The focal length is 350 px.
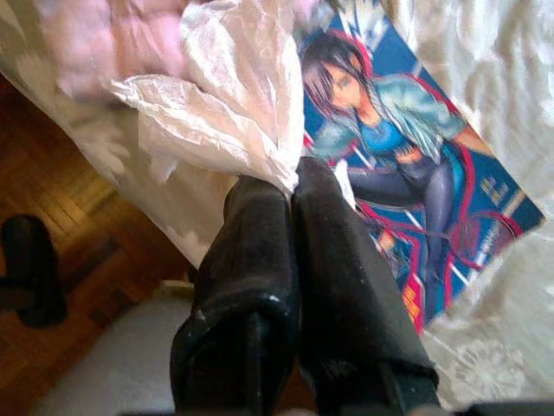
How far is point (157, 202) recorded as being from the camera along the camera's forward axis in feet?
0.838

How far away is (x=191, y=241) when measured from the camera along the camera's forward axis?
0.864 ft

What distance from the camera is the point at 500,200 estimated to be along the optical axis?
0.246 metres

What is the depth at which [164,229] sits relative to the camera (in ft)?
0.878

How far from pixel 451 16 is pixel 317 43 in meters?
0.111

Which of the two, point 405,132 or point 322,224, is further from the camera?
point 405,132

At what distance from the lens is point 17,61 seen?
0.230 metres

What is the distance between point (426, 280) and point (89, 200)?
2.812 ft

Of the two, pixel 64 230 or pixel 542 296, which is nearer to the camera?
pixel 542 296

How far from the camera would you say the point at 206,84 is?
9.3cm

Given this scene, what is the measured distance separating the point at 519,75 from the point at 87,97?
0.310m

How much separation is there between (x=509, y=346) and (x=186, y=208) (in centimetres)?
27.1

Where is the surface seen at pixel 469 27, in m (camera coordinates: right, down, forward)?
(0.143, -0.131, 0.255)

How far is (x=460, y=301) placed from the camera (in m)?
0.253

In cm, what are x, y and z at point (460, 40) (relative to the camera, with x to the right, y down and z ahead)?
(13.5, -12.1, 25.2)

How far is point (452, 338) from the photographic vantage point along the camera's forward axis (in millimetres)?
263

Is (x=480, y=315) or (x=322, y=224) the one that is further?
(x=480, y=315)
